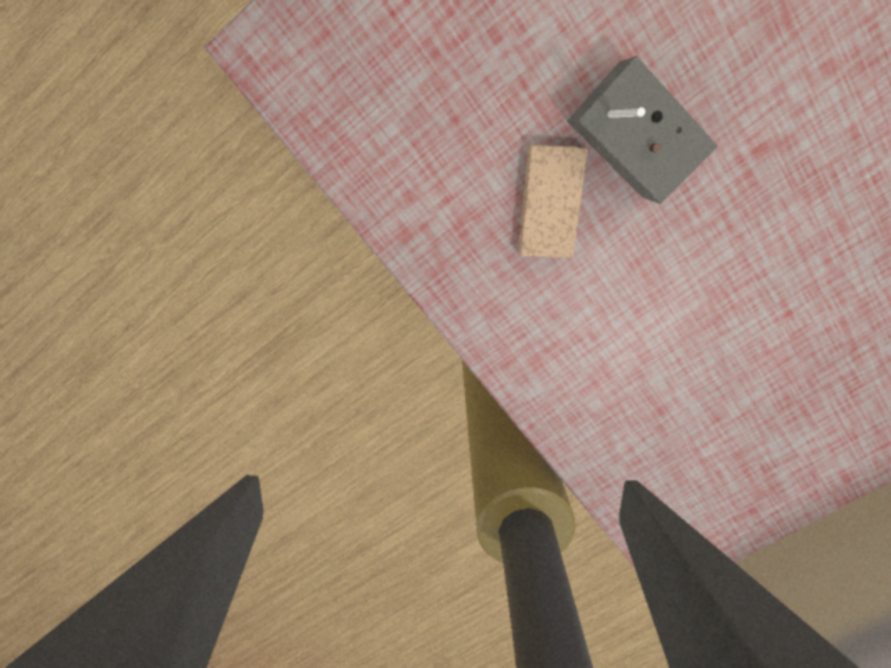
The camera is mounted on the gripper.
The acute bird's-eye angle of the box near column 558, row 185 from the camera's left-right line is 87 deg.
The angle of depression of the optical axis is 69 deg.
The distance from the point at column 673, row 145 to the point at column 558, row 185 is 76 mm.
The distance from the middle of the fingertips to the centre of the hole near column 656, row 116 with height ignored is 159 mm.
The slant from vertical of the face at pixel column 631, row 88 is 90 deg.
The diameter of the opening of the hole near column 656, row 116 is 8 mm.
